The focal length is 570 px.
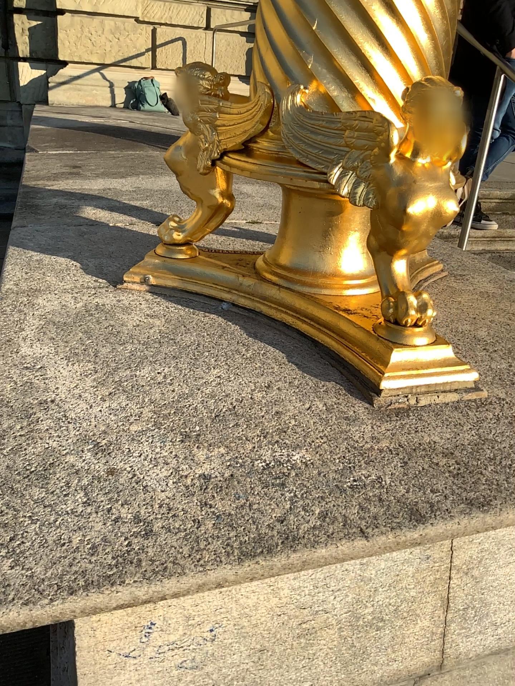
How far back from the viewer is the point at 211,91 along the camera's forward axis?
1.17 metres

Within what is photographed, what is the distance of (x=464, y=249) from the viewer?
6.93ft

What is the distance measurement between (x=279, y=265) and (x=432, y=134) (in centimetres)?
44

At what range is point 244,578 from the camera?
631 millimetres

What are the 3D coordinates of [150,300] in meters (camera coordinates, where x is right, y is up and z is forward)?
(-0.24, 0.08, 1.28)

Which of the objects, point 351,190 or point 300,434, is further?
point 351,190

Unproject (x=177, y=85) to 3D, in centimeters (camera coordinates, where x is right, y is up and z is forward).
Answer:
(-17, 52, 119)

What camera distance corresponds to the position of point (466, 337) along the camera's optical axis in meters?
1.22

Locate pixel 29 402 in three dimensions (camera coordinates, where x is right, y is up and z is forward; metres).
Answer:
(-0.35, -0.10, 0.88)

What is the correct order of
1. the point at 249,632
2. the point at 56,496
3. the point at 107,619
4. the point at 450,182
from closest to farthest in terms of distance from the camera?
the point at 56,496 < the point at 107,619 < the point at 249,632 < the point at 450,182

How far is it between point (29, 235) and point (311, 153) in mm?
1045

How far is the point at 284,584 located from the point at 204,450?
0.26m

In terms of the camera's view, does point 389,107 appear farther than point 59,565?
Yes

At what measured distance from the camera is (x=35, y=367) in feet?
3.22

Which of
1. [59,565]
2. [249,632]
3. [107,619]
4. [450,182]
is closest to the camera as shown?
[59,565]

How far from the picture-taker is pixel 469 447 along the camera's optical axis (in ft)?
2.81

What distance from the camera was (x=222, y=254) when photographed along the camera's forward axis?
1387 millimetres

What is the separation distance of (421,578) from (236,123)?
91 cm

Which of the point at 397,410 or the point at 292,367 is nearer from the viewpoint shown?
the point at 397,410

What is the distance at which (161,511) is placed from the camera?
68 cm

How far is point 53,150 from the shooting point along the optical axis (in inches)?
118

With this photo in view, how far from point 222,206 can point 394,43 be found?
19.5 inches

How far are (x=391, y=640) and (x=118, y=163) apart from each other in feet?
7.92
